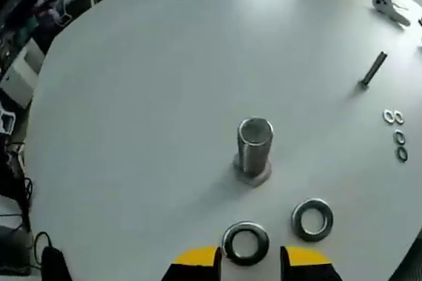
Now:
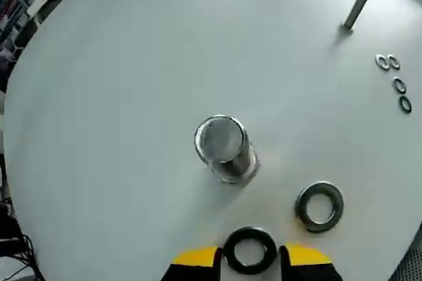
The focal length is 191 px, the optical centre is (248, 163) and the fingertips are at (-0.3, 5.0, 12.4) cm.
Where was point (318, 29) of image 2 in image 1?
[339, 81]
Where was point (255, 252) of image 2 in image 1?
[250, 245]
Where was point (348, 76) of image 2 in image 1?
[356, 123]
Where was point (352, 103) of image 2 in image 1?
[355, 144]
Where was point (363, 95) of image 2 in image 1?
[365, 140]
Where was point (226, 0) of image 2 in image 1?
[271, 39]
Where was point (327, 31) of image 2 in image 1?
[347, 83]
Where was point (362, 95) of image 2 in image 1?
[364, 140]
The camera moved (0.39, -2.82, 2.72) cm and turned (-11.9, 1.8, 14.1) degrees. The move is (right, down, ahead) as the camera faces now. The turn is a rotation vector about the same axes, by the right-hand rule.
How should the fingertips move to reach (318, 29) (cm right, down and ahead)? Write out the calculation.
Same point in image 1: (339, 81)
Lens distortion: too large to triangulate
Estimated depth: about 14.4 cm
Right of the camera: about 6.8 cm
Down from the camera: about -13.1 cm
Offset = (right, down, depth) - fingertips = (6.8, -13.1, 14.4) - (-0.3, 5.0, 12.4) = (7.1, -18.1, 2.0) cm
Between the fingers? no
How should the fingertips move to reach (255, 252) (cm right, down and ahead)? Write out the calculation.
Same point in image 1: (250, 245)
Lens distortion: small
Without the rotation = (250, 245) rotated by (11.9, -1.8, -14.1) degrees = (258, 200)
Parallax in y = 200 - 252 = -52 px
Pixels from centre = 200 - 163 = 37 px
Depth = (focal length * move down - pixels from centre * move ahead) / parallax = (191 * (-2.82) - 37 * 2.72) / (-52) = (-538.62 - 100.64) / (-52) = -639.26 / (-52) = 12.3 cm
Right of the camera: about 0.5 cm
Down from the camera: about 6.2 cm
Offset = (right, down, depth) - fingertips = (0.5, 6.2, 12.3) - (-0.3, 5.0, 12.4) = (0.8, 1.2, -0.1) cm
Between the fingers? maybe
